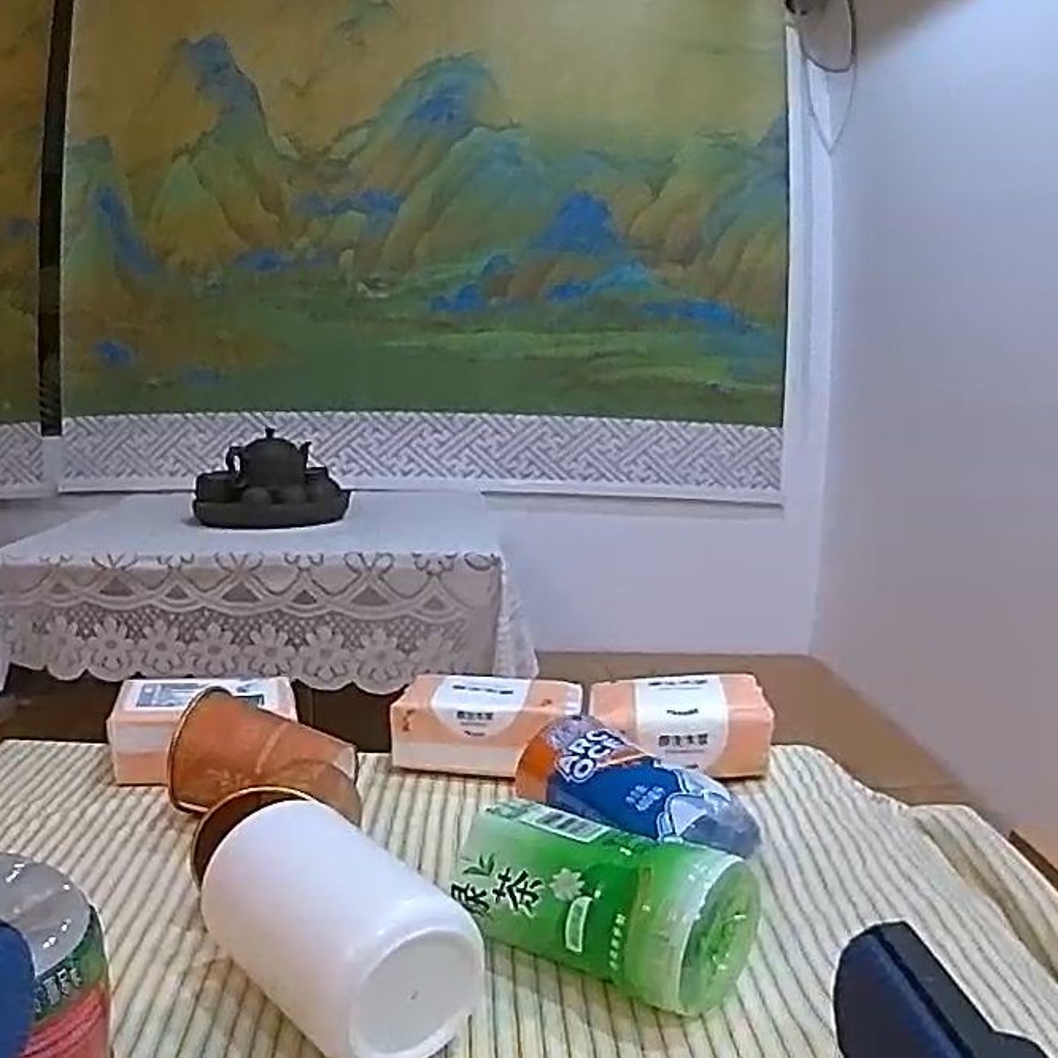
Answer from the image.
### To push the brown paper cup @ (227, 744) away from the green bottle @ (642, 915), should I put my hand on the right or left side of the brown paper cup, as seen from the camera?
right

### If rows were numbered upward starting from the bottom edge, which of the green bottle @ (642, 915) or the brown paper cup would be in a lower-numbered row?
the green bottle

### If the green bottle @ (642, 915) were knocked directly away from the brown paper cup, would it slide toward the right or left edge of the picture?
right

